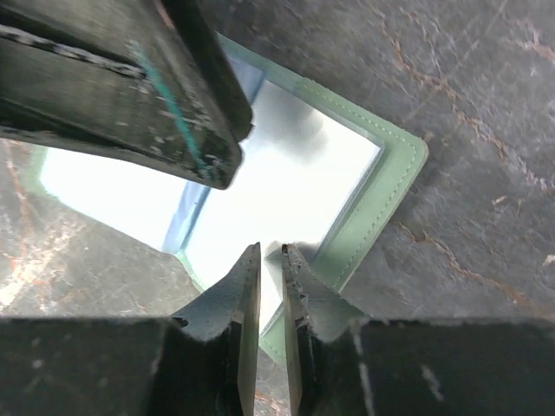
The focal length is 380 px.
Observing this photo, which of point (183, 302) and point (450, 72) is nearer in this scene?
point (450, 72)

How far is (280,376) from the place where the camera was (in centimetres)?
19.5

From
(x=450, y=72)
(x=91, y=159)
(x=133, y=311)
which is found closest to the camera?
(x=450, y=72)

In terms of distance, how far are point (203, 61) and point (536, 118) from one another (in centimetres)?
12.8

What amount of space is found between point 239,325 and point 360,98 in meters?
0.117

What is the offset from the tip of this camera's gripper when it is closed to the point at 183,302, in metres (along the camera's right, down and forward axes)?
(-0.047, 0.032, 0.048)

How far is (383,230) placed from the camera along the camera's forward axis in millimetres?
168

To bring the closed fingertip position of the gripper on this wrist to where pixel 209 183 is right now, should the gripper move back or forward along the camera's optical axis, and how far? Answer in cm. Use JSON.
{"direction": "back", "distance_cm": 4.4}

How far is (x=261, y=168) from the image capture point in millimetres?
170

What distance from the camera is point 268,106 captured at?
0.538 ft

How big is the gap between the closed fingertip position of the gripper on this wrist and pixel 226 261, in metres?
0.042

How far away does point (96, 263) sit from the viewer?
0.203 m

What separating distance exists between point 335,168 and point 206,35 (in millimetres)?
76

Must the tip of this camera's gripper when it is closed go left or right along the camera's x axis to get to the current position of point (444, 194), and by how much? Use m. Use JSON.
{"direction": "right", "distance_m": 0.074}

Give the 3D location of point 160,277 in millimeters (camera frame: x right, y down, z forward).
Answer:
(-62, 37, 197)

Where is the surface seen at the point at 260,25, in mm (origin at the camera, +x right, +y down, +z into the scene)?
(-7, -78, 160)

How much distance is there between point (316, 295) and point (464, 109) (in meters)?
0.108

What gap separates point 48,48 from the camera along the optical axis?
3.27 inches

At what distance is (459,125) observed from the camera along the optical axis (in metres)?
0.152

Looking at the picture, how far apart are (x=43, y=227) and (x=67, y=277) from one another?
0.031m

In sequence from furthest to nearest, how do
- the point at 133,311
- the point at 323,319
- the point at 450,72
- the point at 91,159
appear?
1. the point at 133,311
2. the point at 91,159
3. the point at 450,72
4. the point at 323,319

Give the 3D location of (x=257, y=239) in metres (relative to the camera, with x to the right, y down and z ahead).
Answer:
(-0.009, 0.015, 0.178)

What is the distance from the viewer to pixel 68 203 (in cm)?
19.8

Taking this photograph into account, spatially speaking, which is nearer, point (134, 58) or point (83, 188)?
point (134, 58)

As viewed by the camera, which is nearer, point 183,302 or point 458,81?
point 458,81

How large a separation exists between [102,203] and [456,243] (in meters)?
0.171

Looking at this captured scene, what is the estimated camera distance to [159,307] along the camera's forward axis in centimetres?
20.1
